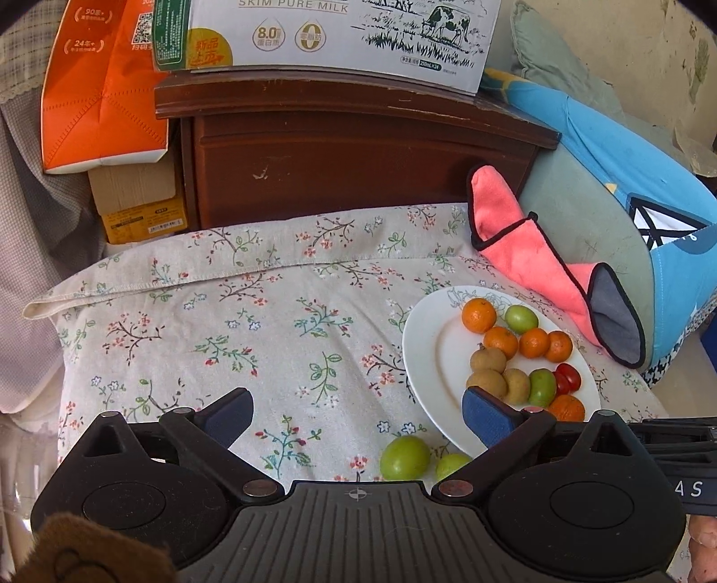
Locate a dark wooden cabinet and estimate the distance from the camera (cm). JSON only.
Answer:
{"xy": [350, 157], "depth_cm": 31.3}

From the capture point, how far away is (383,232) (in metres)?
0.354

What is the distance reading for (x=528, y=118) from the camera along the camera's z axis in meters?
0.357

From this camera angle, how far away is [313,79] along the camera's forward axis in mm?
232

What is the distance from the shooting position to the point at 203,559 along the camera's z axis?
0.125ft

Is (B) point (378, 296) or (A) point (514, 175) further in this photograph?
(A) point (514, 175)

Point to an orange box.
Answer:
[98, 90]

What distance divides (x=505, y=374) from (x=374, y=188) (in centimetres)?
23.5

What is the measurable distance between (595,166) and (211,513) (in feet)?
1.624

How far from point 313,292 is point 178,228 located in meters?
0.274

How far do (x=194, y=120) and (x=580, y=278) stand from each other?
1.535ft

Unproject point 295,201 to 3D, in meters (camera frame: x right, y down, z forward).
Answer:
(-0.066, -0.111, 0.327)

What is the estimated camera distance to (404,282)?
1.108 ft

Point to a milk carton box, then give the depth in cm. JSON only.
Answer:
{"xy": [323, 35], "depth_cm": 24.4}

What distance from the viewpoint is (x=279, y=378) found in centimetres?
23.5

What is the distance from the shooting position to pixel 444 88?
1.087 feet

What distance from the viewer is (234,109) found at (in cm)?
22.3

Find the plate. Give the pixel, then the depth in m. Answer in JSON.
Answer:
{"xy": [416, 345], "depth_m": 0.260}

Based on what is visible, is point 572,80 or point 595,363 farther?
point 572,80

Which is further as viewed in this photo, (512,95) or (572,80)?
(572,80)

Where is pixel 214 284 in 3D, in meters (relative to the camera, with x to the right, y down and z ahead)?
(-0.135, -0.023, 0.290)
